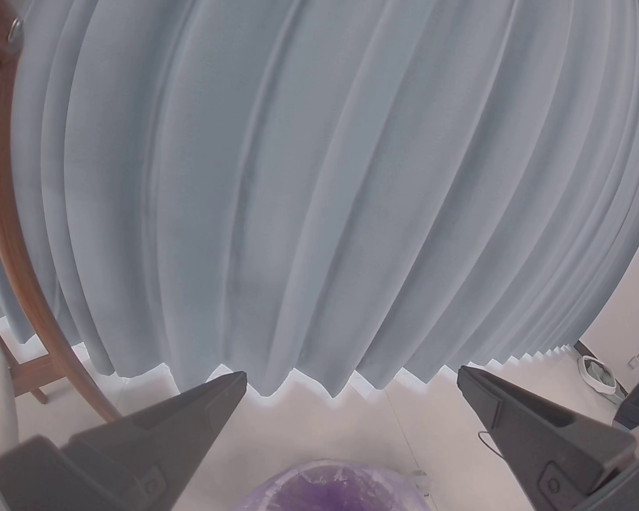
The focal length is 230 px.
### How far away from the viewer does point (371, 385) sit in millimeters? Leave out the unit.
650

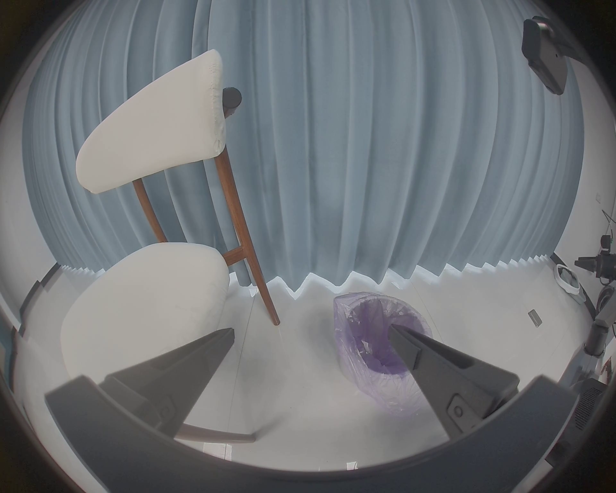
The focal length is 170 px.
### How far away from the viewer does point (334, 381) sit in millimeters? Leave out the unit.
439

